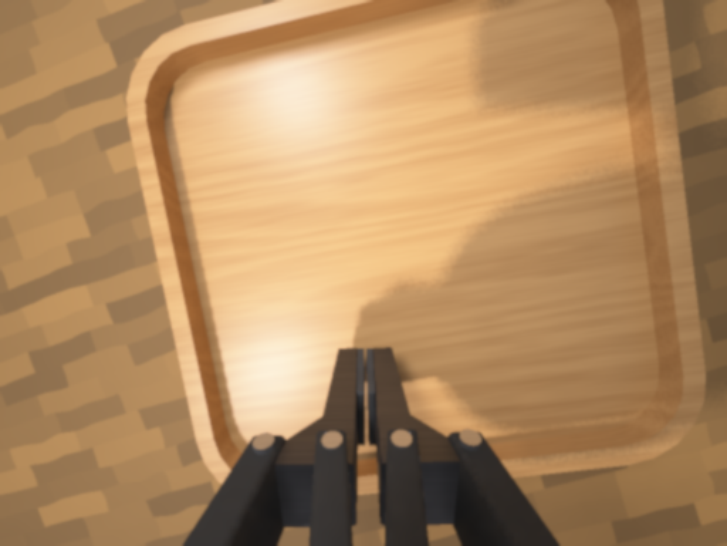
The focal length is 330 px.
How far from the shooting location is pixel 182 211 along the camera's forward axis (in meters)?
0.12

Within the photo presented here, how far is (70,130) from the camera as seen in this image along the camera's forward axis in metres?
0.13

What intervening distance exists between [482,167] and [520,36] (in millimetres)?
45

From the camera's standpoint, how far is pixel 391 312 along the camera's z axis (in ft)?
0.40

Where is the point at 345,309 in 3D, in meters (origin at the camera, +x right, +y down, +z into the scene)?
(-0.007, 0.014, 0.123)

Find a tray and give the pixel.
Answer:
[426,221]

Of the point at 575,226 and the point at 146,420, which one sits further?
the point at 146,420

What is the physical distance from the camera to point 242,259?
12.4cm

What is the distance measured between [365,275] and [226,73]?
0.09 meters

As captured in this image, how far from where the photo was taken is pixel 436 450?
0.07m

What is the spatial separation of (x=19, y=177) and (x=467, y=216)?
0.18 m

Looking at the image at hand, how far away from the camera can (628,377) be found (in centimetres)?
11.7

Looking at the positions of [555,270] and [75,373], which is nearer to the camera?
[555,270]

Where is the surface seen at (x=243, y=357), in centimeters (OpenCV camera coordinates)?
(-4.7, 3.3, 12.7)

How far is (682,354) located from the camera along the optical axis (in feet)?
0.35

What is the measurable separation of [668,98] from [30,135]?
0.748 feet

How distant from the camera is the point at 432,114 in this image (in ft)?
0.38
